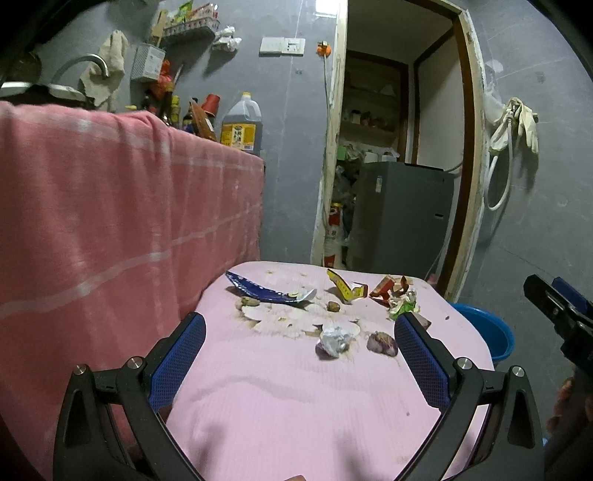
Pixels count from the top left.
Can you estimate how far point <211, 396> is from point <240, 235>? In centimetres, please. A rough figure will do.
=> around 41 centimeters
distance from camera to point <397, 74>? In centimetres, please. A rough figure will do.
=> around 161 centimeters
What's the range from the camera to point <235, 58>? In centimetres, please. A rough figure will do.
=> around 63 centimeters
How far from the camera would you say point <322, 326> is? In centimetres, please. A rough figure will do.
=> around 29 centimeters
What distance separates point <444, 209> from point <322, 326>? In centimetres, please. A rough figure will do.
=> around 128 centimeters
